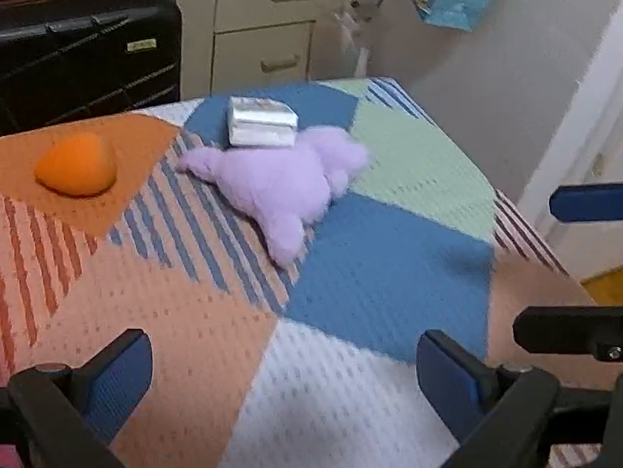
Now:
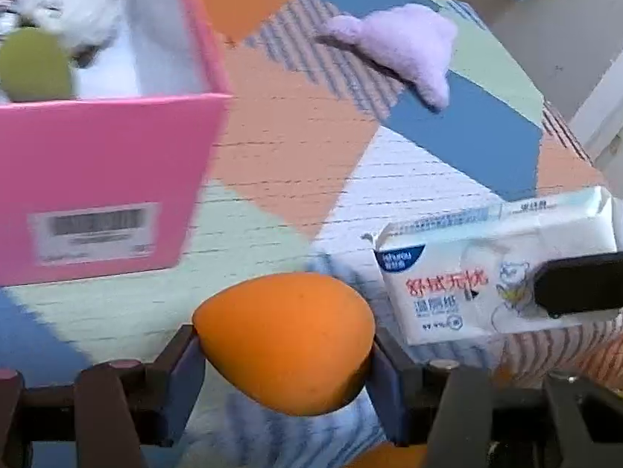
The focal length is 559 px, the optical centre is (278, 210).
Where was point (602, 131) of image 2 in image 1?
[582, 156]
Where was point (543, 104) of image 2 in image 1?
[495, 203]
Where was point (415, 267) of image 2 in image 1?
out of view
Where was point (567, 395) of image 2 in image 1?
on the gripper
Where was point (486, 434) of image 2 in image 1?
on the gripper
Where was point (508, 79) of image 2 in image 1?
[448, 184]
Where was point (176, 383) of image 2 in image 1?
on the gripper
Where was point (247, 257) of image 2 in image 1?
out of view
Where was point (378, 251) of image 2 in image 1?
out of view
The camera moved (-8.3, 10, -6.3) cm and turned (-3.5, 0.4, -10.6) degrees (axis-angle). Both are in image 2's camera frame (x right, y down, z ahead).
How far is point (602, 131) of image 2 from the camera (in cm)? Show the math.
Same point in image 1: (582, 156)
Lens distortion: too large to triangulate
Depth ≈ 93.2 cm
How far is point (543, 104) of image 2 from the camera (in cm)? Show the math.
Same point in image 1: (495, 203)
Lens distortion: too large to triangulate
Depth ≈ 47.1 cm
